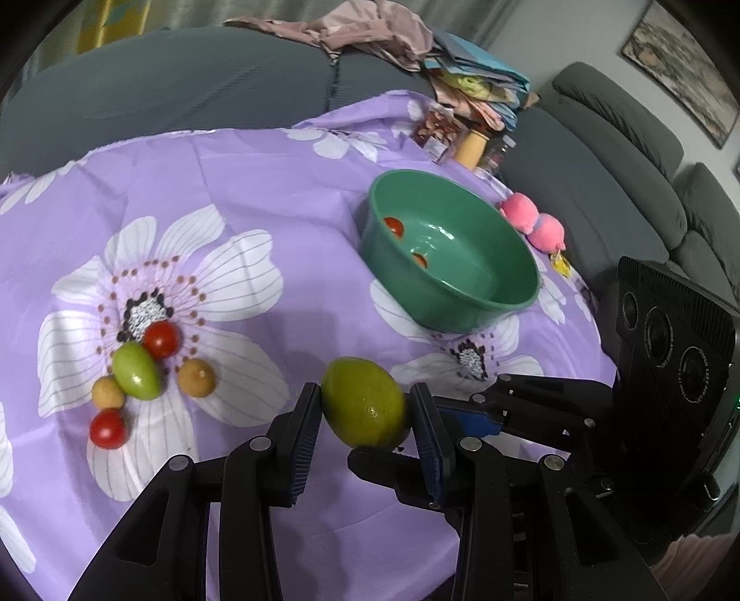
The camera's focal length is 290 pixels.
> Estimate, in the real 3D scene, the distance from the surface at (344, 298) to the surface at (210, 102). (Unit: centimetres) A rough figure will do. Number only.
47
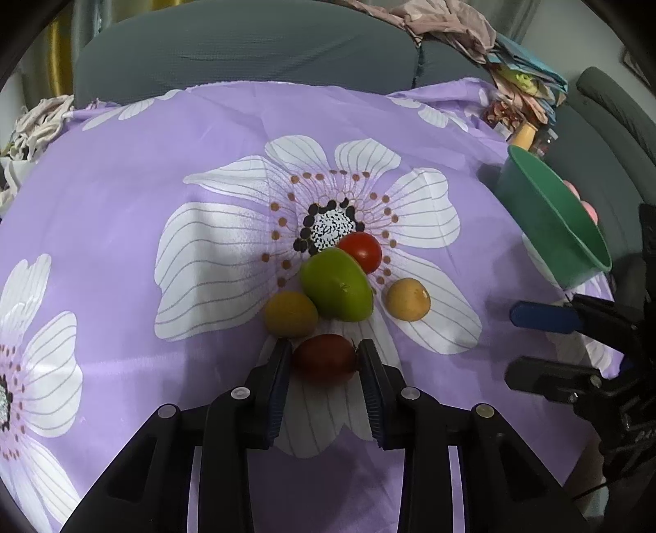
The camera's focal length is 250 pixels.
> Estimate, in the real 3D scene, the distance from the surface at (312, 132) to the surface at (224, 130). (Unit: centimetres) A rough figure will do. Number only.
9
